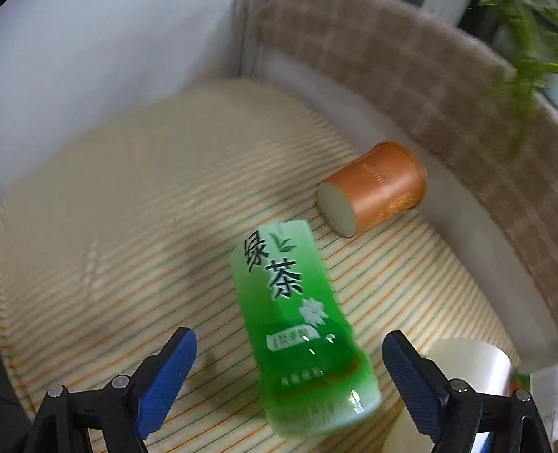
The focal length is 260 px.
Question: The surface at (391, 193) nearer to the lens than the surface at (334, 353)?
Answer: No

Question: From the camera's point of view, is the surface at (242, 387) more than 60mm away?
Answer: Yes

Question: Where along the depth axis is the surface at (349, 401), counting from the camera?
Answer: Close to 93mm.

Question: Find the depth of the surface at (411, 289).
Answer: 206mm.

Question: The surface at (391, 193) from the surface at (349, 401), distance?
Answer: That's roughly 162mm.

Question: Let me know the depth of the surface at (134, 226).
Answer: The surface at (134, 226) sits about 196mm away.

Question: How far away does the surface at (232, 425) sit from the point where this was shot?
Answer: Somewhere near 129mm.

